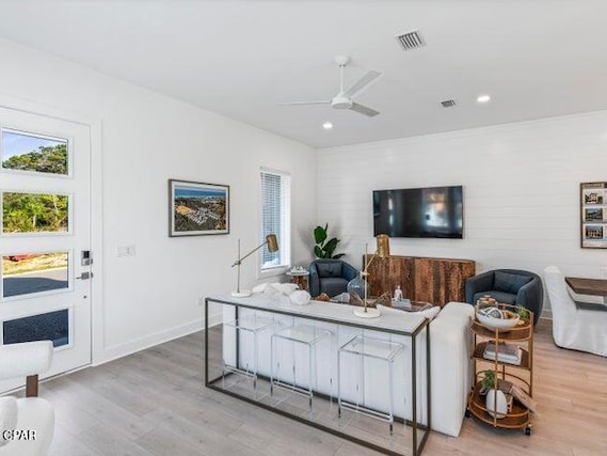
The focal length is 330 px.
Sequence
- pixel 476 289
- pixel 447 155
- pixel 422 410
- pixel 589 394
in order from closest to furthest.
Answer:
pixel 422 410
pixel 589 394
pixel 476 289
pixel 447 155

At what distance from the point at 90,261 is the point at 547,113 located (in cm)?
602

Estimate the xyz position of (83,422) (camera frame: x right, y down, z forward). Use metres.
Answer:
(-1.60, 1.41, 2.42)

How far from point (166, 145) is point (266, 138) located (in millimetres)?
1927

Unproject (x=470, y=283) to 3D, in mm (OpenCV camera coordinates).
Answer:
(2370, 785, 4766)

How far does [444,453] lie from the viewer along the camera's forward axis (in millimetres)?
2104

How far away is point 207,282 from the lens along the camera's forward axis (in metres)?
4.60

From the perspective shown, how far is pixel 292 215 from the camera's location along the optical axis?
6283 millimetres

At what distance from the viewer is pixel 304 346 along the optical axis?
278 cm

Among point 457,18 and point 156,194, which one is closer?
point 457,18

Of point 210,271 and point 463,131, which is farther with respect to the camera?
point 463,131

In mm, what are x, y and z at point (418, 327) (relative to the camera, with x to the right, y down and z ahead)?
(720, 621, 2102)

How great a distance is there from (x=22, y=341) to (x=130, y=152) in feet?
6.79

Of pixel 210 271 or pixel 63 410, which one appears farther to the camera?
pixel 210 271

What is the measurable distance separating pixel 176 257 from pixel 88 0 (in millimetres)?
2716

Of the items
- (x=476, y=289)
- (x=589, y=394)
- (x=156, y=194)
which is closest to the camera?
(x=589, y=394)

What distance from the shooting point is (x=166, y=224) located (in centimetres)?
407

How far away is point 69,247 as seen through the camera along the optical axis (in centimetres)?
320

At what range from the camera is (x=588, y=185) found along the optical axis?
4675mm

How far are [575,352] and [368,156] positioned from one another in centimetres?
423

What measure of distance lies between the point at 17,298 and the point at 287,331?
2.36 m

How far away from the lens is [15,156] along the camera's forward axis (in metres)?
2.86

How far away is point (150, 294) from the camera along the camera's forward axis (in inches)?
153
